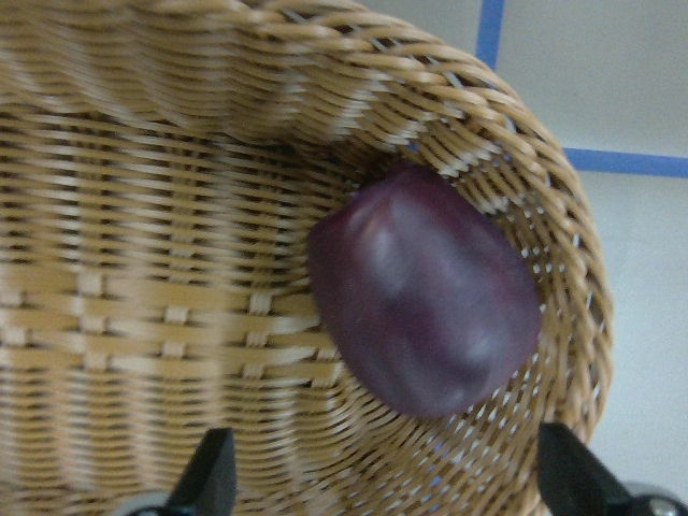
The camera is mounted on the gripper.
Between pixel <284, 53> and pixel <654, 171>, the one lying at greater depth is pixel <654, 171>.
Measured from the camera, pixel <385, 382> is 169 mm away.
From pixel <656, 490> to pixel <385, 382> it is 253 mm.
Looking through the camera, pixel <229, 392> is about 224 mm away.
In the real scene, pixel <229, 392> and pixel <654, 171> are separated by 232 mm, point to point.
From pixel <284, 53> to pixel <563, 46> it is 142 mm.
